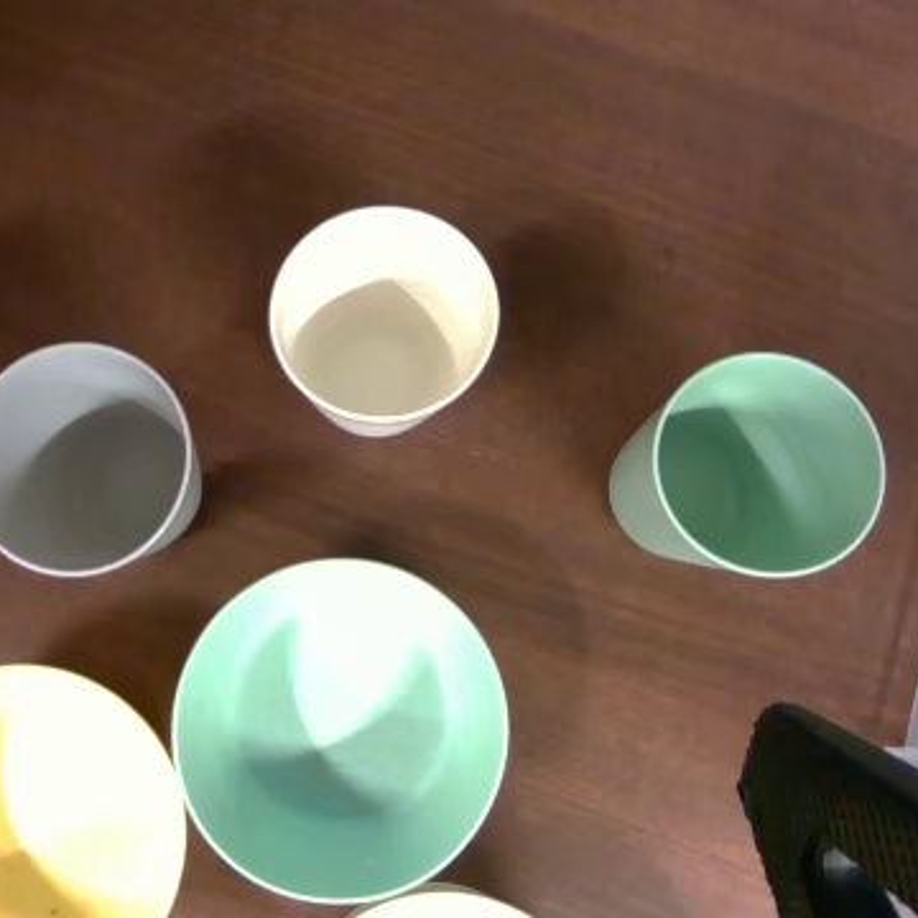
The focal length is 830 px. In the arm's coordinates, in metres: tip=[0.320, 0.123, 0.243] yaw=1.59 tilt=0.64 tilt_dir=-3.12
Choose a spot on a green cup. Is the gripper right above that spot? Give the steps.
Green cup: at (342, 717)
Spot straight below the gripper: (353, 653)
Offset right in the image ~ -0.005 m
Offset up in the image ~ -0.027 m
Image right, in the arm's axes = (cos(yaw), sin(yaw)) = (cos(1.59), sin(1.59)) = (-0.019, 1.000)
Image up, in the arm's axes = (-sin(yaw), cos(yaw)) = (-1.000, -0.019)
Move = offset right * image right + offset up * image up = -0.005 * (-0.019, 1.000) + (-0.027) * (-1.000, -0.019) = (0.027, -0.004) m
New position = tip + move = (0.320, 0.123) + (0.027, -0.004) = (0.347, 0.119) m
Distance to move = sqrt(0.027**2 + (-0.004)**2) = 0.027 m
Lined up (within 0.02 m)? 0.027 >= 0.02, so no
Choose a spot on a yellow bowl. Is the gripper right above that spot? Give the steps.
Yellow bowl: at (70, 850)
Spot straight below the gripper: (353, 653)
Offset right in the image ~ -0.114 m
Offset up in the image ~ -0.080 m
Image right, in the arm's axes = (cos(yaw), sin(yaw)) = (cos(1.59), sin(1.59)) = (-0.019, 1.000)
Image up, in the arm's axes = (-sin(yaw), cos(yaw)) = (-1.000, -0.019)
Move = offset right * image right + offset up * image up = -0.114 * (-0.019, 1.000) + (-0.080) * (-1.000, -0.019) = (0.082, -0.112) m
New position = tip + move = (0.320, 0.123) + (0.082, -0.112) = (0.402, 0.011) m
Distance to move = sqrt(0.082**2 + (-0.112)**2) = 0.139 m
Lined up (within 0.02 m)? 0.139 >= 0.02, so no
